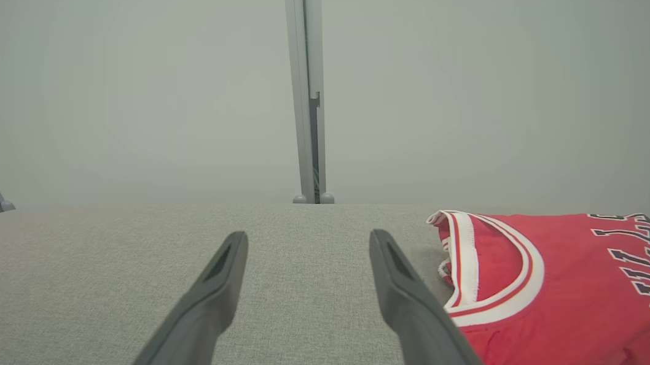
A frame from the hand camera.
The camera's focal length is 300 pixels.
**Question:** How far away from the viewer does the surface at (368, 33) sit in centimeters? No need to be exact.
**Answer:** about 67 cm

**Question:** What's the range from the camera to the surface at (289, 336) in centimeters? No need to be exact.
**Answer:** about 26 cm

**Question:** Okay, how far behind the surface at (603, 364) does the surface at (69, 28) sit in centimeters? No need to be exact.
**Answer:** about 48 cm

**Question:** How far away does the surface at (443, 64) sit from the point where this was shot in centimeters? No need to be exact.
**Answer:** about 69 cm

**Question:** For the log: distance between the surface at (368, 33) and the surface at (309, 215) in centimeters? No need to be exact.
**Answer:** about 43 cm

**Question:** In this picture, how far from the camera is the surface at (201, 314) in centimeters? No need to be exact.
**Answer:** about 7 cm

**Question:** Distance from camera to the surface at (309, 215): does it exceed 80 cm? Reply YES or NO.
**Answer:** NO

